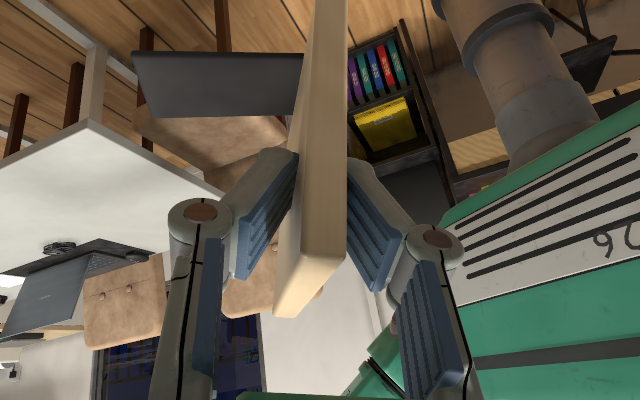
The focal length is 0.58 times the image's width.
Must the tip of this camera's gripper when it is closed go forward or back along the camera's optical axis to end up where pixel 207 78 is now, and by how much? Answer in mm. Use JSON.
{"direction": "forward", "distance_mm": 34}

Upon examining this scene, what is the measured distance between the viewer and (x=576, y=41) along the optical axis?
1.696 m

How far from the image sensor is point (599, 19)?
1688mm

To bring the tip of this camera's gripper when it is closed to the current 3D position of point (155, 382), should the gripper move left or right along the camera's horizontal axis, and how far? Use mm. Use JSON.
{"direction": "left", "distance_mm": 25}

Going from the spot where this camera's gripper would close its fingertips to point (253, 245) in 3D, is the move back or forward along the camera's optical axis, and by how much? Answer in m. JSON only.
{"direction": "back", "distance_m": 0.028}

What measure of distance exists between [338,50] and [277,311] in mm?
109

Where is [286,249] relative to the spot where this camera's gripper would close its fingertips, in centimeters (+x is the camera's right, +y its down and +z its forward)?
(-0.9, 1.9, 0.8)

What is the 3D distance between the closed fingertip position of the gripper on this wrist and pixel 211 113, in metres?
0.085

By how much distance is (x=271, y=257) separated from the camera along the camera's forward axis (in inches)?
54.06

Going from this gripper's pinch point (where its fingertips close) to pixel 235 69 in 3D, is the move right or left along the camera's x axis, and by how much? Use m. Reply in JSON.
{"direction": "left", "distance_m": 0.033}

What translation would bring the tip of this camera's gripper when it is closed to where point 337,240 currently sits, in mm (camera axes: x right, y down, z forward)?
(7, 12, -32)

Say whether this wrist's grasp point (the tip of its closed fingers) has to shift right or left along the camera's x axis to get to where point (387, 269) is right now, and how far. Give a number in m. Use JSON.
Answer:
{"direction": "right", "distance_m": 0.022}

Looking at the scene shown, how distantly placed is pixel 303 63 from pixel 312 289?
9.4 centimetres

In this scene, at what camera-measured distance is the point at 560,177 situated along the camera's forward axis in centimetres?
36.2

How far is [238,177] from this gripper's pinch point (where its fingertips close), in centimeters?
140.5

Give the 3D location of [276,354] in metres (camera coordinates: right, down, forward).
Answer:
(-0.205, 0.729, 1.770)

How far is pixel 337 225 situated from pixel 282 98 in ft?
0.341

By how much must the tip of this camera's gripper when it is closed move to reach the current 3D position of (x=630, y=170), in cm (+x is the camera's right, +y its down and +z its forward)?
(25.9, -2.3, 18.3)

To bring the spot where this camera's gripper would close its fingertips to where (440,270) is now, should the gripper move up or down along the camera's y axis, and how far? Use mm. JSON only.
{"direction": "down", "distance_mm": 18}

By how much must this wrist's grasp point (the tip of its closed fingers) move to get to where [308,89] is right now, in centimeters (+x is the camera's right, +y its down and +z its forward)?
(-0.1, -3.4, -0.7)
